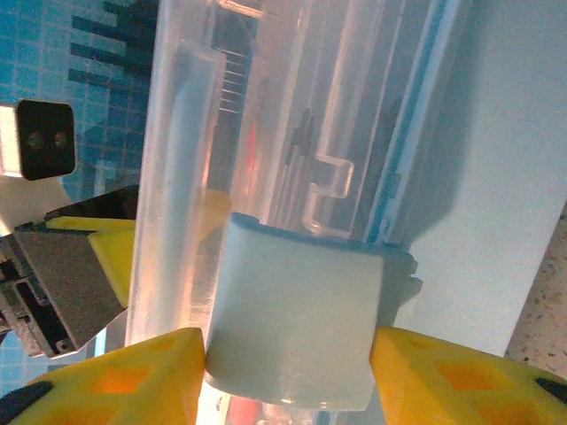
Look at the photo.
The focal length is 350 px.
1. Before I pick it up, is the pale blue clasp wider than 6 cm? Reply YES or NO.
NO
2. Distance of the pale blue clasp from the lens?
8.8 cm
